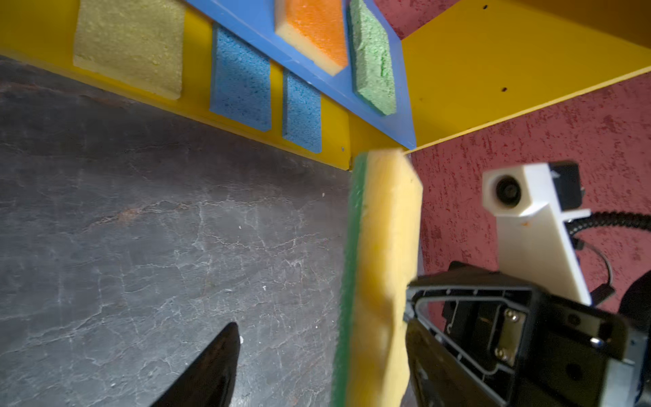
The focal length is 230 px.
The fingertips would draw level with the pale yellow sponge at <130, 33> after a forward move of 18.9 centimeters.
The arm's lateral step to align the jaws with the top orange sponge at <308, 20> is 1.2 centimeters to the left.
The pale yellow sponge at <130, 33> is positioned to the gripper's left.
Depth-wise, along the approach, the top orange sponge at <308, 20> lies in front of the fingers by 16.3 centimeters.
